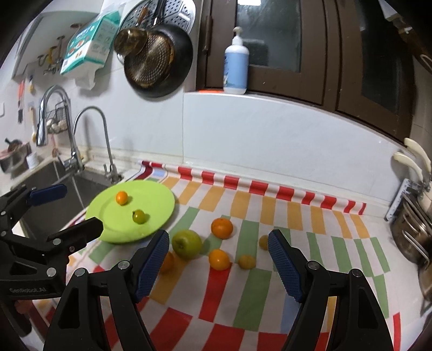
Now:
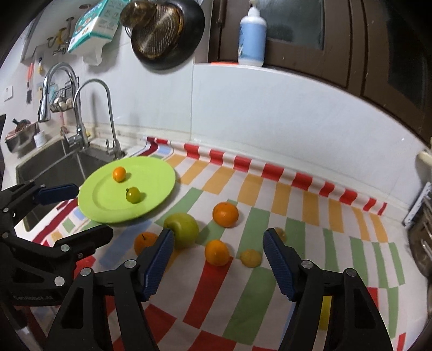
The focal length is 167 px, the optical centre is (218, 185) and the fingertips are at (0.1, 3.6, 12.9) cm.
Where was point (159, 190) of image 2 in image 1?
[160, 211]
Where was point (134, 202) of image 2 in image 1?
[139, 222]
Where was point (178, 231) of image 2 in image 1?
[186, 245]
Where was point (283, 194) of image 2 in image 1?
[270, 206]
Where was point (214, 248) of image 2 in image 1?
[216, 256]
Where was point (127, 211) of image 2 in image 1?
[134, 231]
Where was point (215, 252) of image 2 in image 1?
[218, 259]
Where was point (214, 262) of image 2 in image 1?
[217, 268]
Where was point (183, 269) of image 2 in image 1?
[193, 275]
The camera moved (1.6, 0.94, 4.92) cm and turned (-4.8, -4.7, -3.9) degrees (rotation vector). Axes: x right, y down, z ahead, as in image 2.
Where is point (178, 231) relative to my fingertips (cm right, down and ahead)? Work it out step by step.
In image 1: (186, 245)
Lens distortion: small
With the camera's turn undone = (186, 245) rotated by (4.8, 4.7, 3.9) degrees = (197, 227)
Shift in x = 197 − 178 = 19 px
Pixels from centre = 197 − 218 = -21 px
Depth = (focal length × move right − pixels from centre × move ahead) ÷ shift = (167 × 1.6 − (-21) × 4.92) ÷ 19 = (267.2 − (-103.32)) ÷ 19 = 370.52 ÷ 19 = 19.5 cm
Right of the camera ≈ -4.9 cm
Down from the camera ≈ 5.6 cm
Offset = (right, down, depth) − fingertips = (-4.9, 5.6, 19.5) − (0.1, 3.6, 12.9) = (-5.0, 2.0, 6.6) cm
Between the fingers? no
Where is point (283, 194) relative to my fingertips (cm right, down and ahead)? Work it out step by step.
In image 1: (270, 206)
Lens distortion: small
With the camera's turn undone = (270, 206) rotated by (4.8, 4.7, 3.9) degrees = (284, 196)
Shift in y = 196 − 194 = 2 px, too small to triangulate
Estimated depth ≈ 33.9 cm
Right of the camera ≈ 14.1 cm
Down from the camera ≈ 1.9 cm
Offset = (right, down, depth) − fingertips = (14.1, 1.9, 33.9) − (0.1, 3.6, 12.9) = (14.0, -1.7, 21.0) cm
Between the fingers? no
